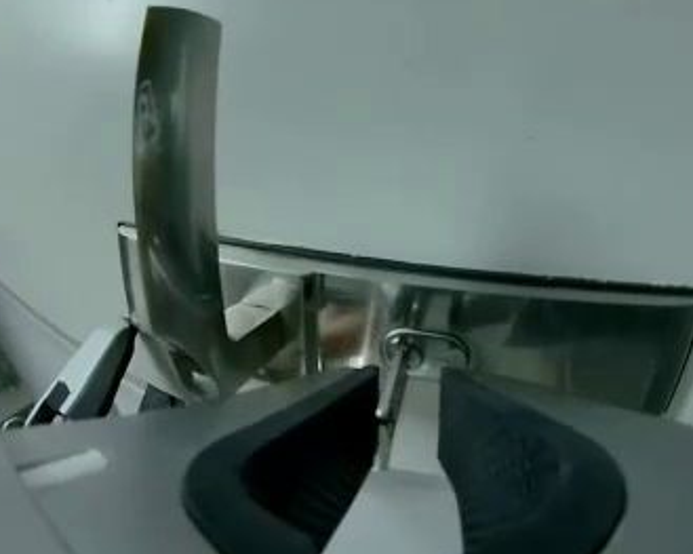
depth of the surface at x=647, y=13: 2.6 in
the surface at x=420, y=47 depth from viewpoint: 4.4 in
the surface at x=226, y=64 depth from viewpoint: 5.7 in
